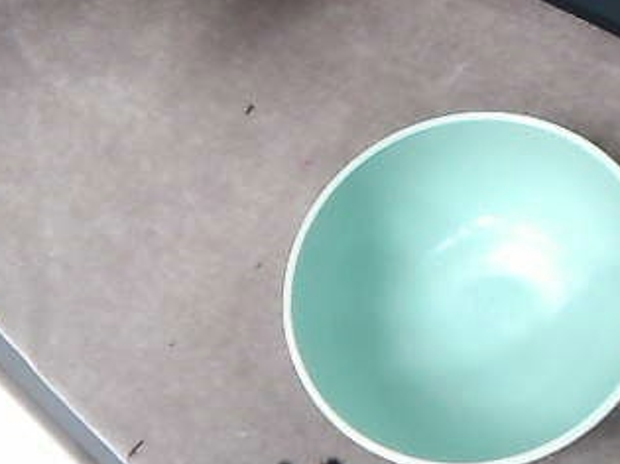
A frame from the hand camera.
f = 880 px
(1) Give me the range from the camera to the surface at (347,455). [centimeters]
Solution: 33.1
(2) Quick one: depth of the surface at (489,116) (centimeters)?
Solution: 30.3
(3) Less than 70 centimeters between the lens and the bowl at pixel (477,291)?
Solution: Yes.
(4) Can you tell how far the surface at (211,390) is from the camera (centimeters)?
Solution: 36.0
(5) From this vantage point, how far off is the surface at (459,120) (centimeters)?
Solution: 30.8
(6) Camera-to-surface at (172,0) range (centimeters)?
Solution: 44.9
